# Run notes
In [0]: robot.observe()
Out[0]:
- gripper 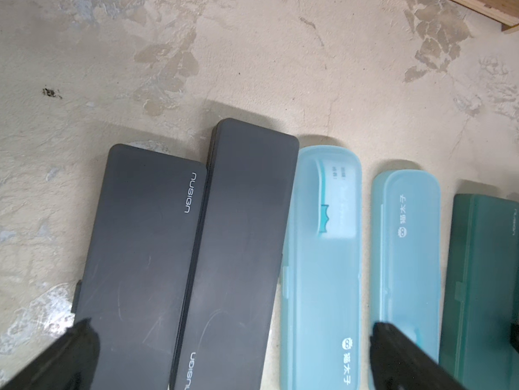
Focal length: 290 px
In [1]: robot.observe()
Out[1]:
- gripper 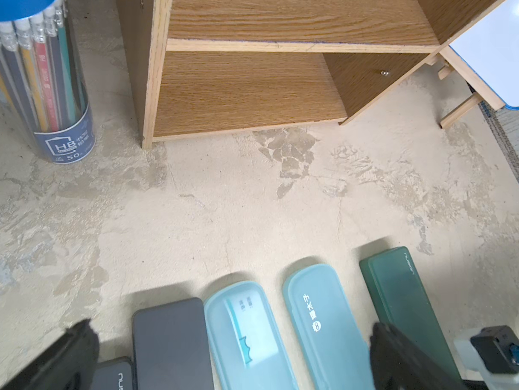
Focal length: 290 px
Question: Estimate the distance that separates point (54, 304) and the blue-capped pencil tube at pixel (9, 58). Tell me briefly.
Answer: Somewhere around 20.8 centimetres.

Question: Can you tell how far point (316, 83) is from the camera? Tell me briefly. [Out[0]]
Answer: It's about 26.7 centimetres away.

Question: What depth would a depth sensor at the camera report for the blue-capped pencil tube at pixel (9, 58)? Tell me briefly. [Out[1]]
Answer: I'd estimate 15.4 centimetres.

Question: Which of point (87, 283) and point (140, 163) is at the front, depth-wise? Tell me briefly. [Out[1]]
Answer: It's point (87, 283).

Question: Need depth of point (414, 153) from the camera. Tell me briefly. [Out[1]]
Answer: It's roughly 52.2 centimetres from the lens.

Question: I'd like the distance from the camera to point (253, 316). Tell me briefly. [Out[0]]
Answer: Close to 22.5 centimetres.

